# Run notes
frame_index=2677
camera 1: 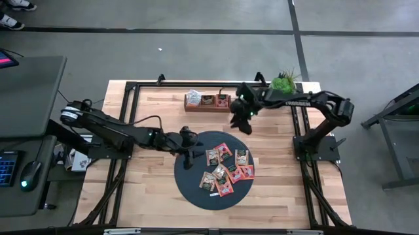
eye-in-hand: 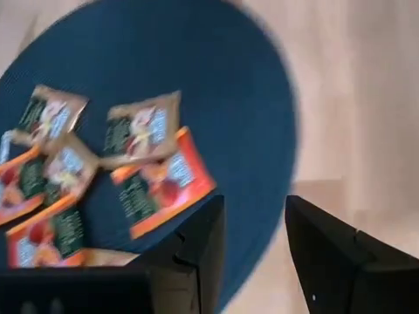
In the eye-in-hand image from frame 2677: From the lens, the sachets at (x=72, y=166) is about 27.4 cm away.
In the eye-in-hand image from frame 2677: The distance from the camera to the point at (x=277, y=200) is 20.5 cm.
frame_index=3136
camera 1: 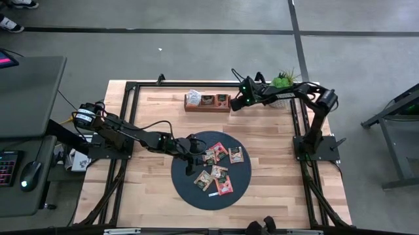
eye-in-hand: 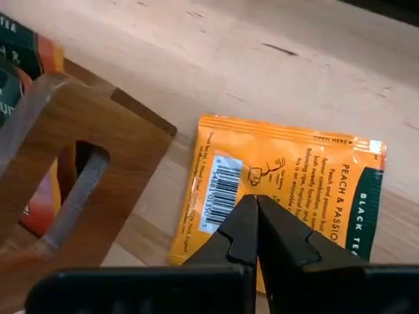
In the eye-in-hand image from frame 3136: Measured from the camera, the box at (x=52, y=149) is 7.7 cm away.
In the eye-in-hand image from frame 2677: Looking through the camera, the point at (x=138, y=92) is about 28.3 cm away.
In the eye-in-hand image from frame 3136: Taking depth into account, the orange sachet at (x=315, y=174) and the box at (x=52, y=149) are 8.6 cm apart.
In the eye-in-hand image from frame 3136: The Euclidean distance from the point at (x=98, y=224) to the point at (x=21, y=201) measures 3.5 cm.
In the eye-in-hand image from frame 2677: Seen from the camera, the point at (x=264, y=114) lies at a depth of 23.0 cm.
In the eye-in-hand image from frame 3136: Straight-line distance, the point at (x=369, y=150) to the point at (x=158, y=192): 8.5 cm.
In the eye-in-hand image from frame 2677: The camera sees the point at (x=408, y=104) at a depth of 19.4 cm.
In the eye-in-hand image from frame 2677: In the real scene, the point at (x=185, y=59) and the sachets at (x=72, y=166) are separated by 14.7 cm, point to point.
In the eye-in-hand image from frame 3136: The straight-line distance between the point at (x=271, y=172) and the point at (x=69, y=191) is 7.2 cm.
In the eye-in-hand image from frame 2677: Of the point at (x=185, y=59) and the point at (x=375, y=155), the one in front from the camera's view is the point at (x=375, y=155).
